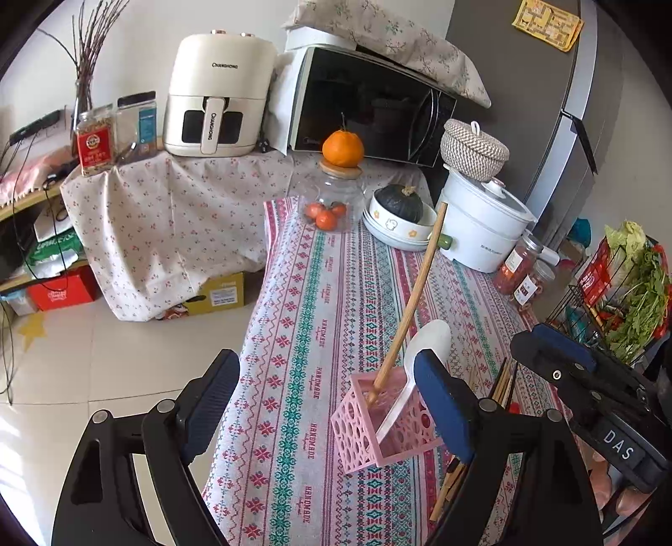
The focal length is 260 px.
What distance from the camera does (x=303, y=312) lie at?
0.354m

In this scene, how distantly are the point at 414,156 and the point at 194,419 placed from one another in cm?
76.6

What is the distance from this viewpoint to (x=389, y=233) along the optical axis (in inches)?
19.41

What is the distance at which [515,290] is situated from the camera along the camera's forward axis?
0.479m

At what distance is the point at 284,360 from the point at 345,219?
365mm

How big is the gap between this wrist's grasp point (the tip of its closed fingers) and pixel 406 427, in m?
0.165

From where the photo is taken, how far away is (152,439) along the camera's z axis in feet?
0.172

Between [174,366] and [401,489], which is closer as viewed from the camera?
[401,489]

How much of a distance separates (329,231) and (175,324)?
1.619ft

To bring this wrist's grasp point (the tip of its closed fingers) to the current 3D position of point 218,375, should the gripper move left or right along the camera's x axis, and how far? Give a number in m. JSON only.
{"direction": "left", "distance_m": 0.042}

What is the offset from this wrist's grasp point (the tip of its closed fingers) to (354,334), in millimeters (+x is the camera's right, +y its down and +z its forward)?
(36, 36, 218)

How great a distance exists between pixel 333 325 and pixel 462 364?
20.9 centimetres

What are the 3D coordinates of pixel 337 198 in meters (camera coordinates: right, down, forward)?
(0.017, -0.171, 0.497)

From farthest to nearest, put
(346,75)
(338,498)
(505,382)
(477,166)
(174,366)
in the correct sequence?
(174,366) → (477,166) → (346,75) → (505,382) → (338,498)

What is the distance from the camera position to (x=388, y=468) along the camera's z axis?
8.65 inches

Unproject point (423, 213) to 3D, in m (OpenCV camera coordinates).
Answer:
(0.201, -0.150, 0.508)

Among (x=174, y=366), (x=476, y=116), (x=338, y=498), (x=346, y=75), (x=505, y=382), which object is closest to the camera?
(x=338, y=498)

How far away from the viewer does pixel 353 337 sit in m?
0.346

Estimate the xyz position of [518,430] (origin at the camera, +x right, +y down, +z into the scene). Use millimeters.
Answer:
(62, 47, 56)

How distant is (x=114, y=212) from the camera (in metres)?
0.401

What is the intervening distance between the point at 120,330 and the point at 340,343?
2.129 feet

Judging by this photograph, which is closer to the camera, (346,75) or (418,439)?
(418,439)

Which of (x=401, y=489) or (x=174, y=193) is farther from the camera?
(x=174, y=193)

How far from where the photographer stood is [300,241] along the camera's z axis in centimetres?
47.2

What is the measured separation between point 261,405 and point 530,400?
16.66 inches

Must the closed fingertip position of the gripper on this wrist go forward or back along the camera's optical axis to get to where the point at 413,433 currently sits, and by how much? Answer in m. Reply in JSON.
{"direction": "forward", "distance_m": 0.082}

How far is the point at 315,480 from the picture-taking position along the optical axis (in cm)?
20.0
